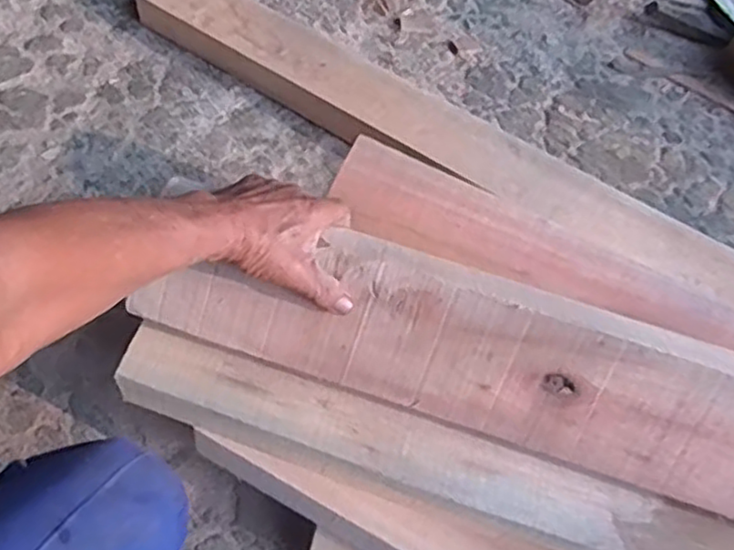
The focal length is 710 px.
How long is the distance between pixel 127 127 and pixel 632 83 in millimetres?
849

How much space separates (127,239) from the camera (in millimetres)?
417

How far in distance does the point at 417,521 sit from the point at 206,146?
638 mm

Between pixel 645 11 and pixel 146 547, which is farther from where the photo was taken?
pixel 645 11

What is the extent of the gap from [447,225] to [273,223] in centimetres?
31.1

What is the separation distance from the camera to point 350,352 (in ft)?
2.034

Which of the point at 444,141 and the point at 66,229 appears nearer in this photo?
the point at 66,229

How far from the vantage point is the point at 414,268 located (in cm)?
60.1

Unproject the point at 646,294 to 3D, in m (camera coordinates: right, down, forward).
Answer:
(0.293, 0.020, 0.808)

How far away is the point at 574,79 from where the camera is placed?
1.262 meters

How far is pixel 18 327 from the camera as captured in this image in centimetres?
35.2

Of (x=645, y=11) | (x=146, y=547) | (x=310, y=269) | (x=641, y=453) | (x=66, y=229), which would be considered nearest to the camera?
(x=66, y=229)

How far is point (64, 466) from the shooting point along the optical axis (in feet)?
1.696

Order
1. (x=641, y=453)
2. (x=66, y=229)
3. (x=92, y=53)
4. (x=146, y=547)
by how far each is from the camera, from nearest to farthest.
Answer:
(x=66, y=229), (x=146, y=547), (x=641, y=453), (x=92, y=53)

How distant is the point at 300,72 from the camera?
1098 millimetres

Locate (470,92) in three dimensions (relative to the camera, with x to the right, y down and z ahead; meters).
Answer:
(0.167, -0.306, 1.216)

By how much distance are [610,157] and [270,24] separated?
1.885 ft

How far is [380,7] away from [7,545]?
3.636ft

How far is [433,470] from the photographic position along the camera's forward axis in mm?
640

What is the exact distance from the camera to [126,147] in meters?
1.028

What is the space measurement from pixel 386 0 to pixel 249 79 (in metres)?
0.346

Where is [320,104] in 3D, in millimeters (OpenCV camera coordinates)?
(-76, -265, 1096)

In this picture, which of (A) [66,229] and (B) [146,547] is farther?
(B) [146,547]
